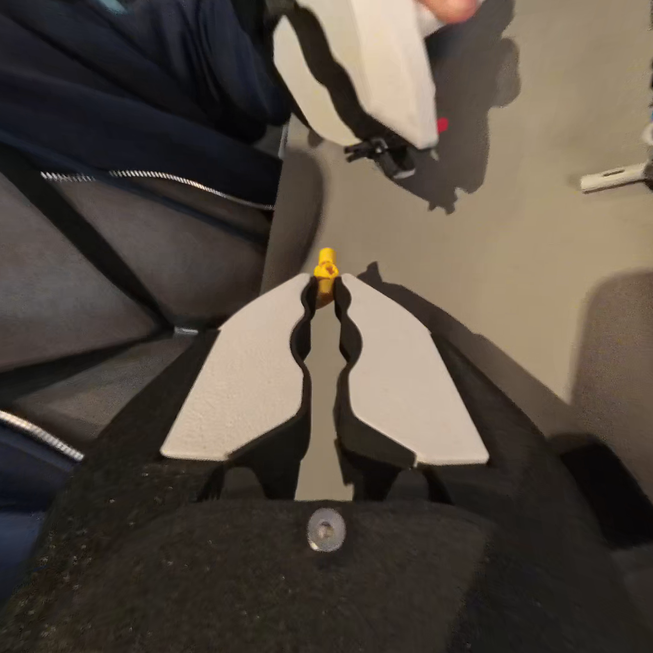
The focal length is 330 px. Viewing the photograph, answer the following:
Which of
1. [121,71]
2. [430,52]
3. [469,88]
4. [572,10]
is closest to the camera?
[572,10]

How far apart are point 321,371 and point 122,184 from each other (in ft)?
0.616

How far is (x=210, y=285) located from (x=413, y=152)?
17.0 cm

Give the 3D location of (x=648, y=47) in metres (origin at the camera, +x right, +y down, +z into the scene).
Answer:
(0.104, -0.091, 0.099)

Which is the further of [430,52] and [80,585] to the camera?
[430,52]

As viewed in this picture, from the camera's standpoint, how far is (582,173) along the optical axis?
10.8cm

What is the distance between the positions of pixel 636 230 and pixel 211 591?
0.133 meters

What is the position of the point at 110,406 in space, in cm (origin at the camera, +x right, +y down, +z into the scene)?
(-13.5, 4.8, 21.1)

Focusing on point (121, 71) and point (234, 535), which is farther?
point (121, 71)

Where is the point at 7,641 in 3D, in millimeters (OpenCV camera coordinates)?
(-40, 39, 45)

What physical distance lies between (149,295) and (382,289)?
0.162 meters

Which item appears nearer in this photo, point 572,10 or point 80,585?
point 80,585

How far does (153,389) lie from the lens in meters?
0.078

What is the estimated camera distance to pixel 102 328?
210mm

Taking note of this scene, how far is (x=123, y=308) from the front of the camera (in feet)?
0.715

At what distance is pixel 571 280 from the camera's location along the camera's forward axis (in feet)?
0.346

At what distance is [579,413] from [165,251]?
245 mm

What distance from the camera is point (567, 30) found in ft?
0.391

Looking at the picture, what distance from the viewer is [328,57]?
0.397 ft

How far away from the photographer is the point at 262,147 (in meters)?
0.339

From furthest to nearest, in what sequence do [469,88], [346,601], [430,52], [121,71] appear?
[121,71] > [430,52] > [469,88] > [346,601]

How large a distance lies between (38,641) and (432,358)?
0.271 ft

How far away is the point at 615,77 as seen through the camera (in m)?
0.105
